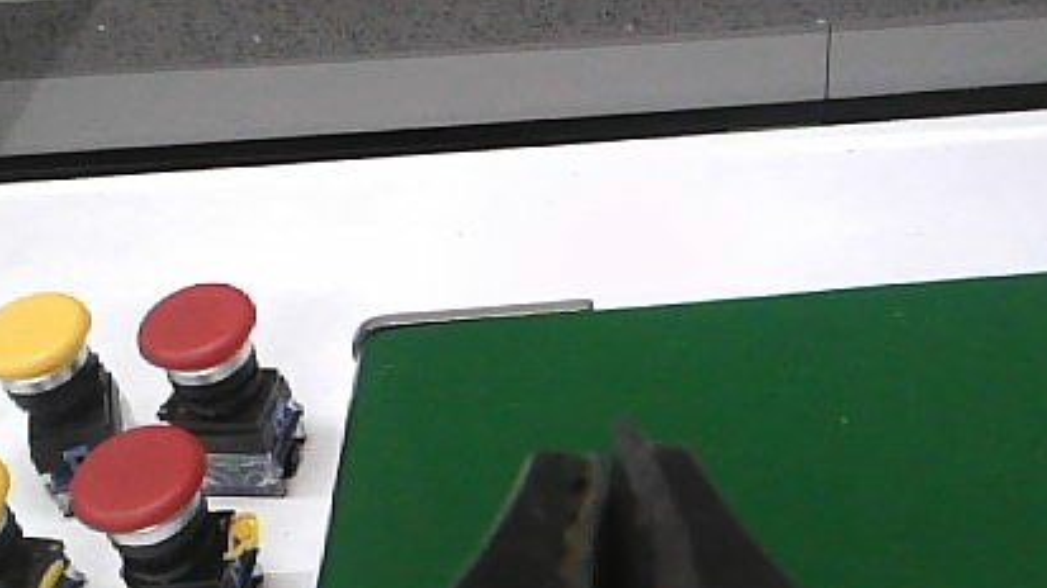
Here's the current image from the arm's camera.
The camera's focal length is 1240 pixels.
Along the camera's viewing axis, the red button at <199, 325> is 0.407 m out.
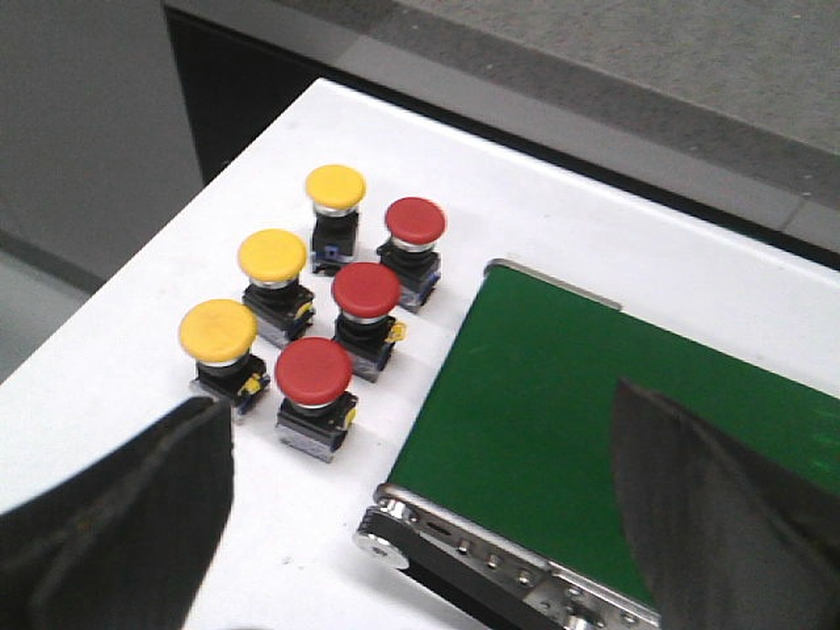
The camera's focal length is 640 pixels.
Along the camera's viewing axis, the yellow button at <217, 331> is 0.326 m out.
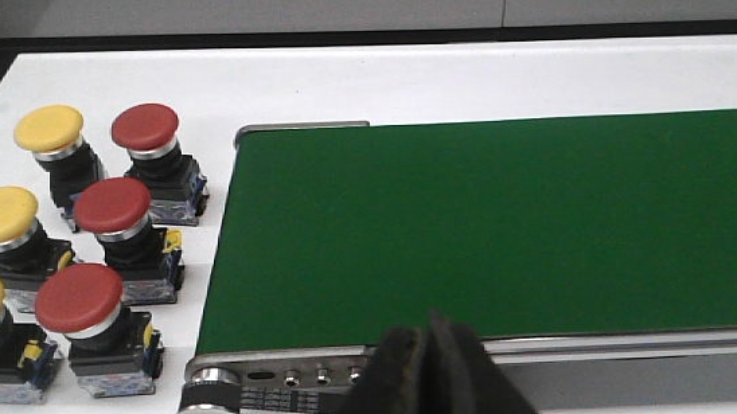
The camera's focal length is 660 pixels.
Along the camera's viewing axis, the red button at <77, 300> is 0.305 m out.
